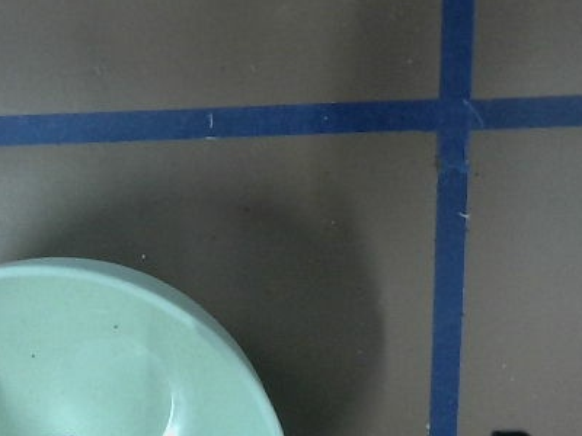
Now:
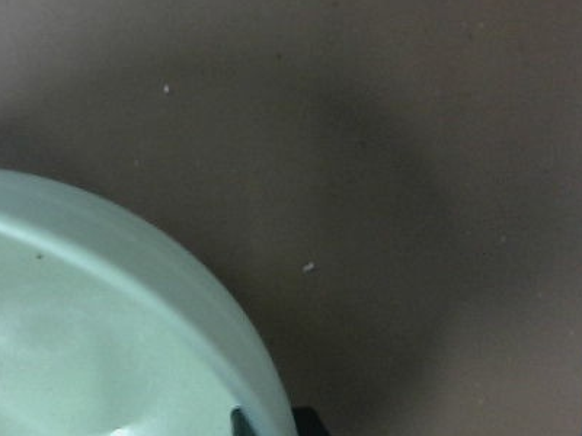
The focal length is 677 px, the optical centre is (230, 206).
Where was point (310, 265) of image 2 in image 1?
hidden
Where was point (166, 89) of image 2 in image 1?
[143, 257]
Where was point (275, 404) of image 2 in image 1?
moved
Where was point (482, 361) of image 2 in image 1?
[353, 435]
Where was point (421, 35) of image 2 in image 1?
[298, 227]
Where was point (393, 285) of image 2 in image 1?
[291, 383]
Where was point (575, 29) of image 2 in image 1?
[389, 225]
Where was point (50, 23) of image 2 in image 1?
[71, 217]
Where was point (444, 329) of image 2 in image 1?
[326, 413]
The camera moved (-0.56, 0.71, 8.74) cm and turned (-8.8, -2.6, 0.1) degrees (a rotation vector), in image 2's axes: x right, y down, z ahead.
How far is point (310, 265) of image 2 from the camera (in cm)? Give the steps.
Match in image 1: hidden, so can't triangulate
Depth ≈ 15.9 cm
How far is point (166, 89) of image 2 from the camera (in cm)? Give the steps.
Match in image 1: (143, 257)
Lens distortion: small
Without the rotation = (143, 257) rotated by (8.8, 2.6, -0.1) degrees = (174, 153)
Parallax in y = 153 - 89 = 64 px
Pixels from centre = 153 - 206 = -53 px
Depth = (focal length · move down - pixels from centre · move ahead) / parallax = (677 · 0.71 - (-53) · 8.74) / 64 = (480.67 - (-463.22)) / 64 = 943.89 / 64 = 14.7 cm
